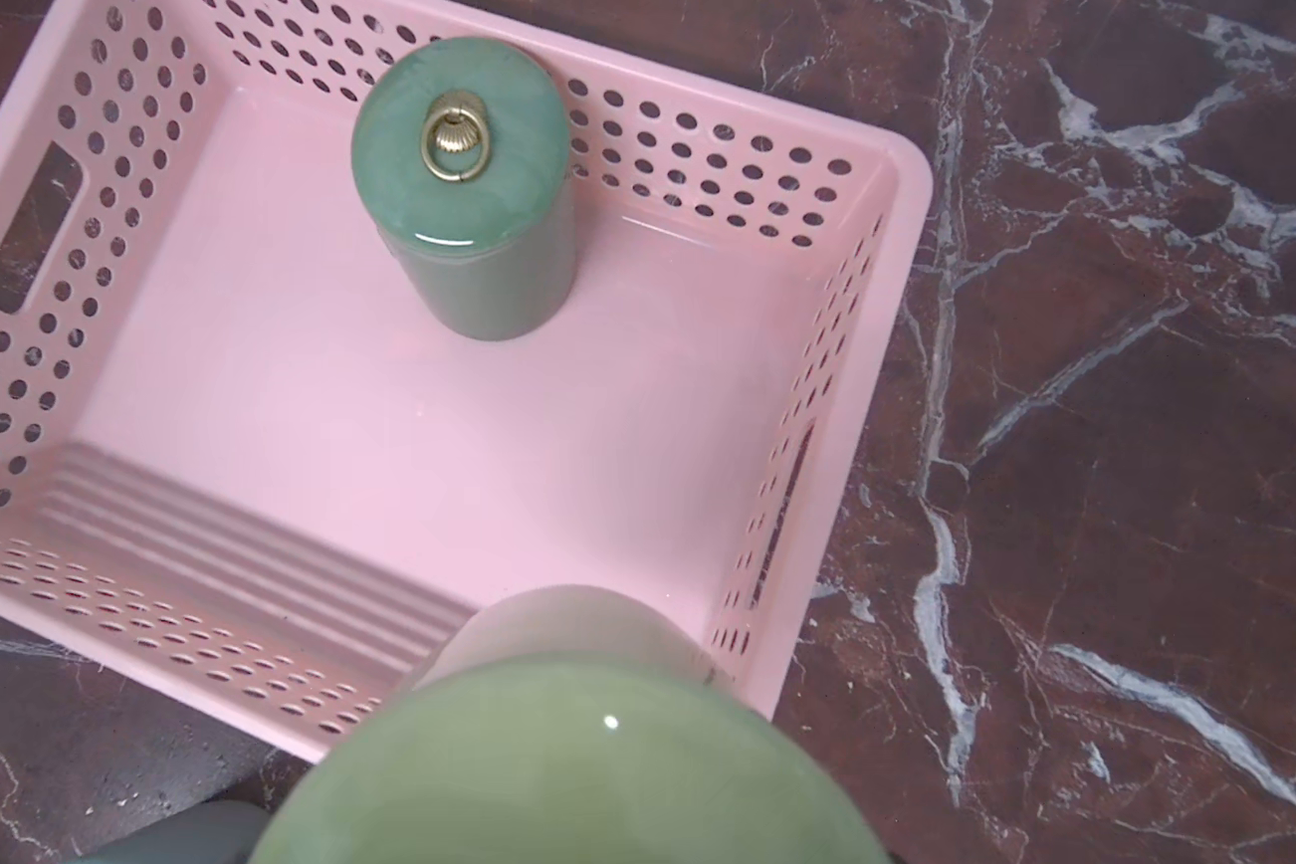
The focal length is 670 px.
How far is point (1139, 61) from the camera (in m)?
0.320
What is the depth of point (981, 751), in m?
0.279
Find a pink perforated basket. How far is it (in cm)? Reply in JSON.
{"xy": [173, 439], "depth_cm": 32.2}
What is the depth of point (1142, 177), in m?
0.311
